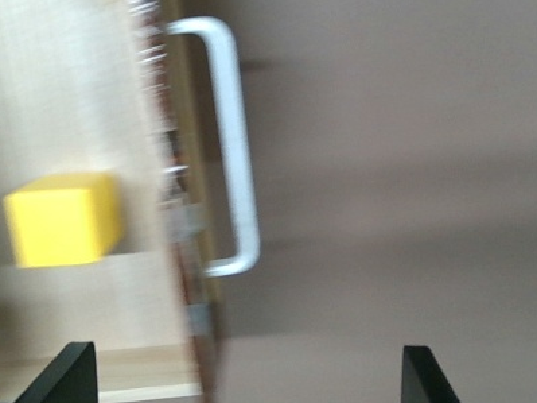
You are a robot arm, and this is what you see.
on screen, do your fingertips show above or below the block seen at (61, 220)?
below
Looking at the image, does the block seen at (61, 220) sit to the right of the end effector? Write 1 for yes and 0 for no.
0
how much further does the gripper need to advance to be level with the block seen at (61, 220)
0.156m
